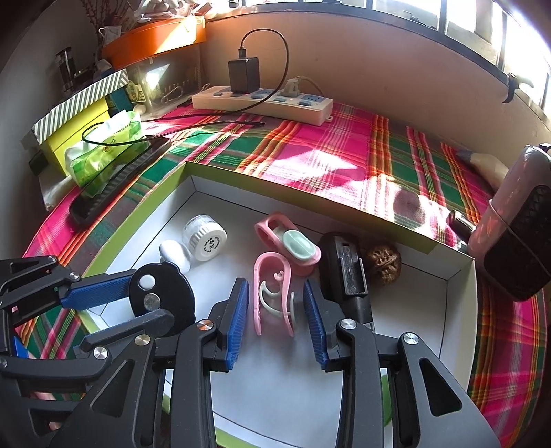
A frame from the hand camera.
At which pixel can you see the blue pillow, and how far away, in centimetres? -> This photo doesn't show any blue pillow.
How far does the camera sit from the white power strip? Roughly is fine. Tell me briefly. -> 27cm or so.
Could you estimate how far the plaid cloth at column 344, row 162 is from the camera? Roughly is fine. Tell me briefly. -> Maybe 21cm.
